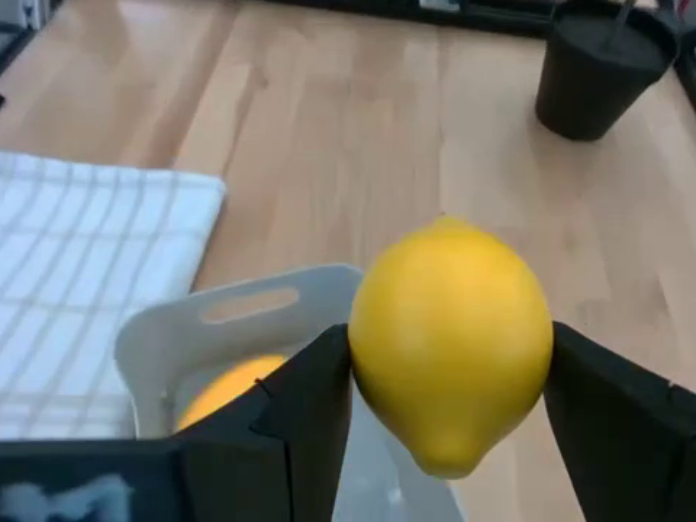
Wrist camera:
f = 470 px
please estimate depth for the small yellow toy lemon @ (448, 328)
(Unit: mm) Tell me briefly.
The small yellow toy lemon @ (448, 328) is at a depth of 81 mm.

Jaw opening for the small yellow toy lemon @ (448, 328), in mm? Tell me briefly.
The estimated width of the small yellow toy lemon @ (448, 328) is 40 mm.

